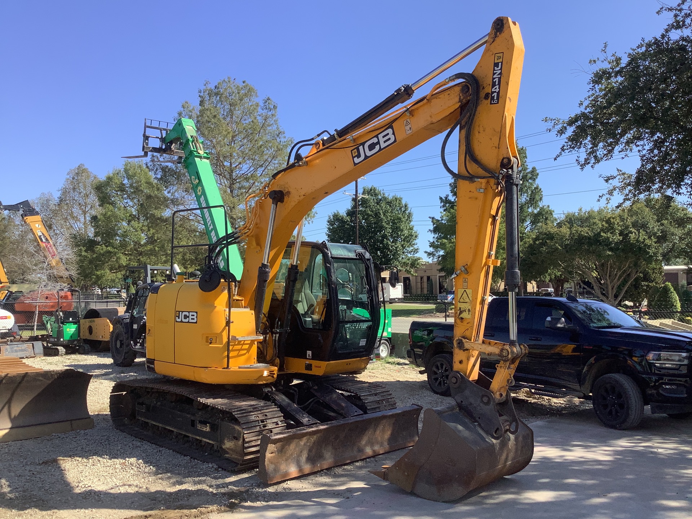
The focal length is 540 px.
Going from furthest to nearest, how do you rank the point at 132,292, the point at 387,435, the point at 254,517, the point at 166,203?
1. the point at 166,203
2. the point at 132,292
3. the point at 387,435
4. the point at 254,517

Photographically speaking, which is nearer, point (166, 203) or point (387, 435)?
point (387, 435)

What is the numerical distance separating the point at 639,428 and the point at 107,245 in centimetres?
3419

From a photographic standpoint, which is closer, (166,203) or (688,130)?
(688,130)

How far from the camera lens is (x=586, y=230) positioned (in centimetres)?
2700

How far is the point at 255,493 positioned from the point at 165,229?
101ft

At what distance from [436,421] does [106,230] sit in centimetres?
3472

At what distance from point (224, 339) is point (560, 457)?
166 inches

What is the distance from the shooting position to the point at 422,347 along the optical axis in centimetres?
1087

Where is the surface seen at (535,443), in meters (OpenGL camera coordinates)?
(2.48, -2.42, -7.07)

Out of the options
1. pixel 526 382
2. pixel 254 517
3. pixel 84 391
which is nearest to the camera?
pixel 254 517

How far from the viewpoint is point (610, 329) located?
27.6 feet

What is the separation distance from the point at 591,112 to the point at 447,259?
25307mm

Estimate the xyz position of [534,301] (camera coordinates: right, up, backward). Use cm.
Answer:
(331, -74, -948)

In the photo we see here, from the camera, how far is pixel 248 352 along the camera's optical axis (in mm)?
6375

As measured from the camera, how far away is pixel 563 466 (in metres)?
6.09

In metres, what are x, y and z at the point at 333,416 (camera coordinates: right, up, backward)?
(-0.15, -2.00, -6.85)

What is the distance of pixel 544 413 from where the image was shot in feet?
30.1

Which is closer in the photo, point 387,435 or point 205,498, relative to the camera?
point 205,498

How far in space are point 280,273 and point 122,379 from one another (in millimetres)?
6965

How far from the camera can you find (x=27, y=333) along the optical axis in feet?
70.4

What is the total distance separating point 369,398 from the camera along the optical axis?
22.7 ft

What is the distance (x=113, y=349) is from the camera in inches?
578
